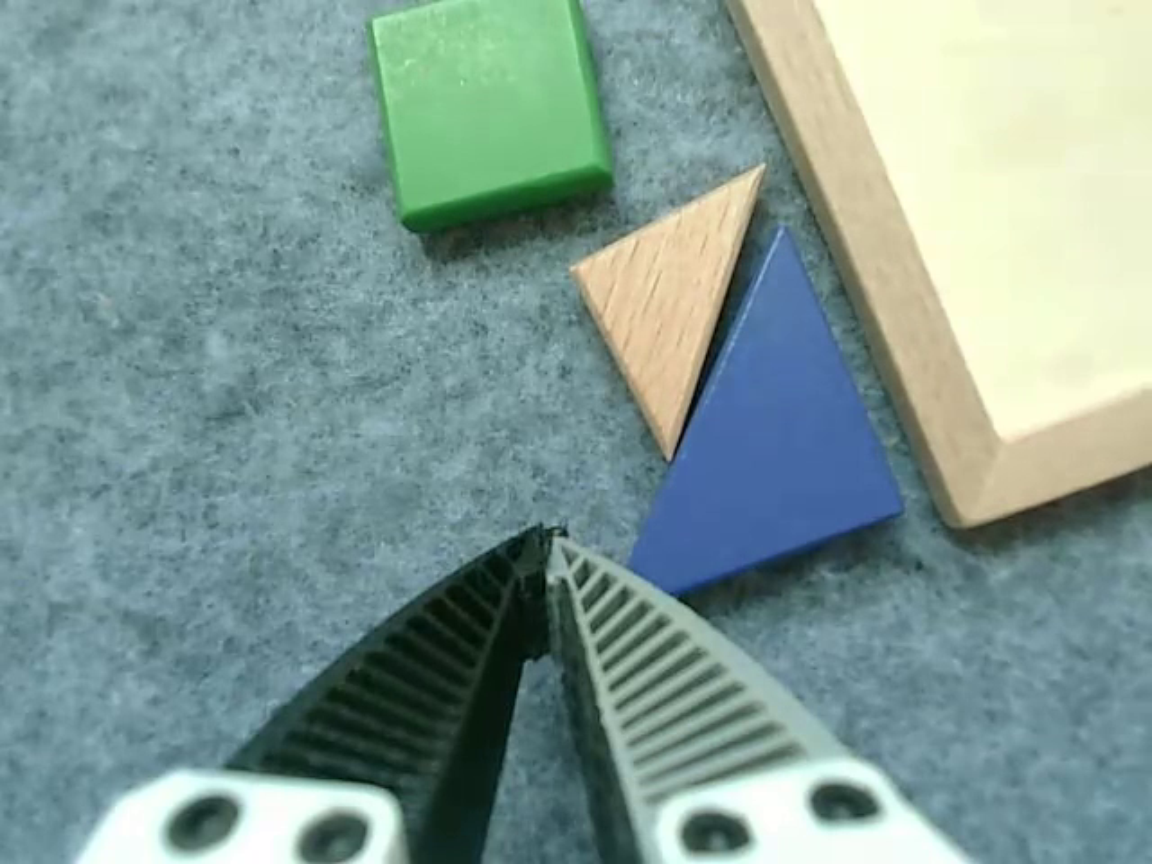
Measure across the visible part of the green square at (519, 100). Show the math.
Real size ≈ 3.4 cm
Endpoints: (385, 124), (596, 87)
Size in the image = √((596 - 385)² + (124 - 87)²) = 214 px
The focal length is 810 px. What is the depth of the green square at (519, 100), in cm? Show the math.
Depth = focal length · real size / size in the image = 810 · 3.4 / 214 = 12.9 cm
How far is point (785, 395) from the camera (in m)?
0.12
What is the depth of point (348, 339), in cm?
13.9
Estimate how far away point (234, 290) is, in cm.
14.1
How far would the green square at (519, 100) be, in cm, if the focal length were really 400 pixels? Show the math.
Depth = focal length · real size / size in the image = 400 · 3.4 / 214 = 6.4 cm
